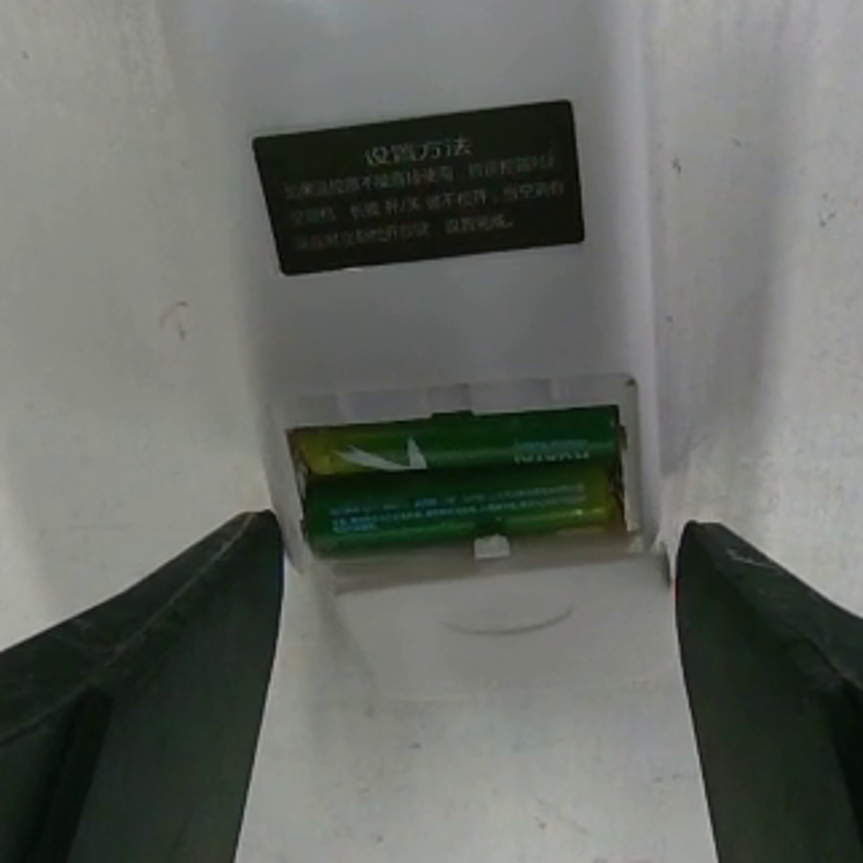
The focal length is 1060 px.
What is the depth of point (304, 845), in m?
0.200
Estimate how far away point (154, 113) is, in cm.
13.7
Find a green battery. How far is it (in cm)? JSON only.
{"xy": [379, 513], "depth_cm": 14.6}
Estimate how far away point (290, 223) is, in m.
0.125
